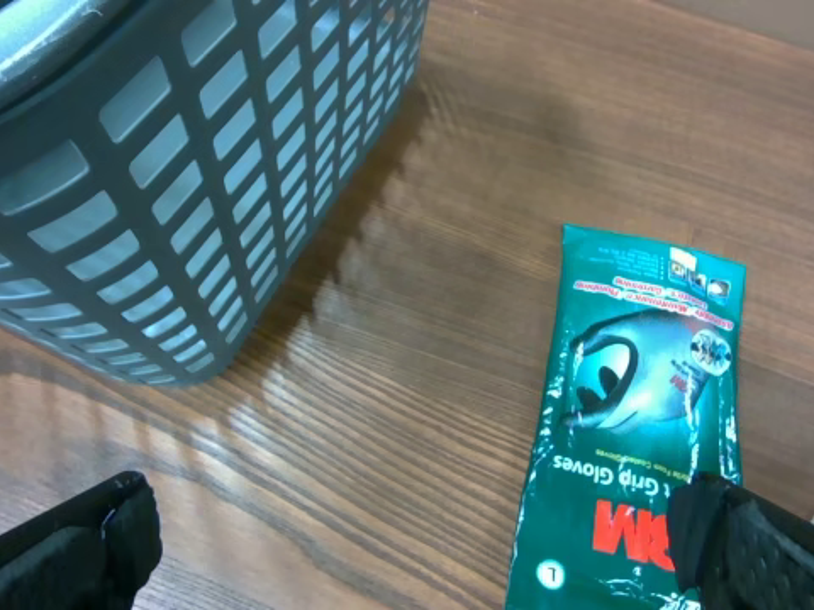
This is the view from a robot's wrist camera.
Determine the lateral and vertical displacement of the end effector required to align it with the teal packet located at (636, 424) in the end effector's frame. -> Move the gripper 0.138 m to the right and 0.152 m down.
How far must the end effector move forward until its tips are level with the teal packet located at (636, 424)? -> About 0.213 m along the axis.
